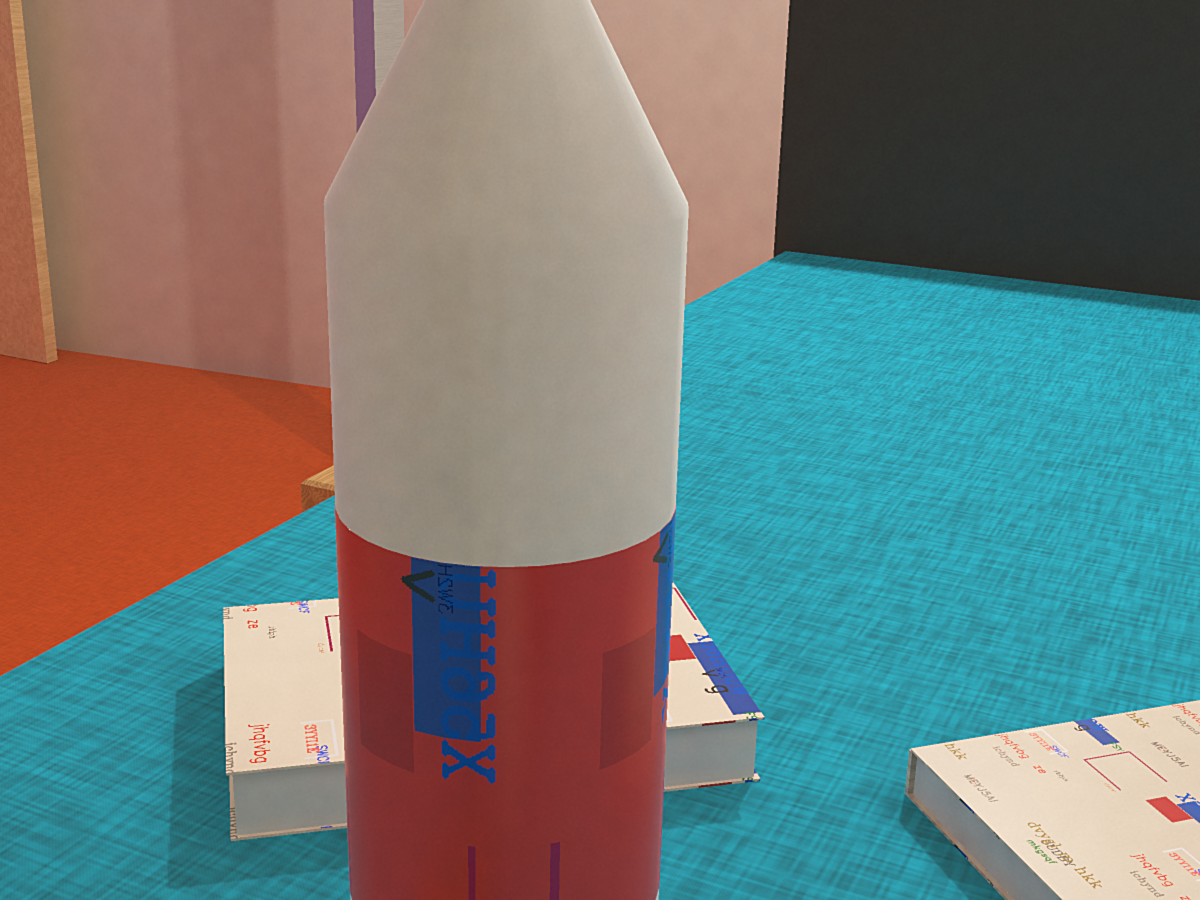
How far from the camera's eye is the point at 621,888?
39.6 cm

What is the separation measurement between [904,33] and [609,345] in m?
1.07

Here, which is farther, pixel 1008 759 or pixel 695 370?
pixel 695 370

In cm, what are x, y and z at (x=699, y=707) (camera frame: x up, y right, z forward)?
(-9.4, 3.6, 54.9)

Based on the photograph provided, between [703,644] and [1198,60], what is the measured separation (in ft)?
2.84

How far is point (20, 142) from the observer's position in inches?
124.38

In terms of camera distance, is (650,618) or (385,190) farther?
(650,618)

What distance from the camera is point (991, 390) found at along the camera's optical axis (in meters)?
1.02

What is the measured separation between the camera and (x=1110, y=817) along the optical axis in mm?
501

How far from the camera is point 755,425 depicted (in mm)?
938

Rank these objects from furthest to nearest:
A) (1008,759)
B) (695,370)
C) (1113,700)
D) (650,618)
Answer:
(695,370), (1113,700), (1008,759), (650,618)

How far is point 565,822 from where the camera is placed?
0.38 metres

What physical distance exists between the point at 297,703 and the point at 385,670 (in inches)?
7.39

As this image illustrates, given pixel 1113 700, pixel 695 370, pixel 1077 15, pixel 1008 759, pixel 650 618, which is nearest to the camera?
pixel 650 618

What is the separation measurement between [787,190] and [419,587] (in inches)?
43.81

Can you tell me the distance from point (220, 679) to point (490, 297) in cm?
34.0

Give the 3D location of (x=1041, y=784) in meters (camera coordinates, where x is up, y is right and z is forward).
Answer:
(-0.115, 0.152, 0.519)

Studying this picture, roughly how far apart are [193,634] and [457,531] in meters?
0.34

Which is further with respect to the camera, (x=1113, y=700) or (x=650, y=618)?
(x=1113, y=700)

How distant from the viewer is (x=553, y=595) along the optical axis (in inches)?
13.97

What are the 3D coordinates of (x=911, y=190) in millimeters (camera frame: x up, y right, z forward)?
(234, 281, 1360)

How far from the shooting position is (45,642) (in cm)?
208.0

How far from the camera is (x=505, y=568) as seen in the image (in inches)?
13.78
